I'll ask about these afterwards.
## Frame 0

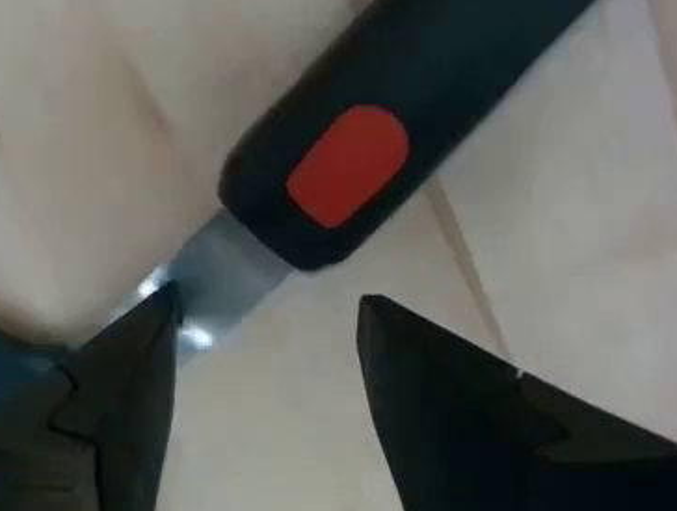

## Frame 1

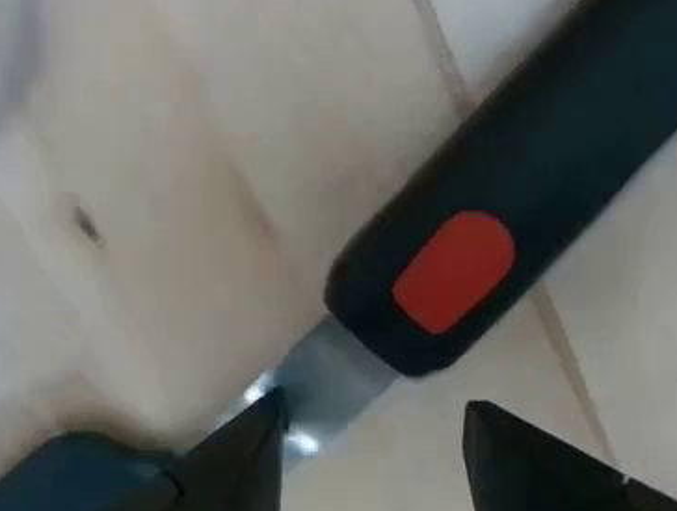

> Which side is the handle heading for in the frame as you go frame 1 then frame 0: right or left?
left
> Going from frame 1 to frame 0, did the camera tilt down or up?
down
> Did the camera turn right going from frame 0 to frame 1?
no
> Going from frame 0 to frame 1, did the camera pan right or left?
left
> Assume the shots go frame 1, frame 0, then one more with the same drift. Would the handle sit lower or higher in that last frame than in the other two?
higher
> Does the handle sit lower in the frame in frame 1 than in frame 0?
yes
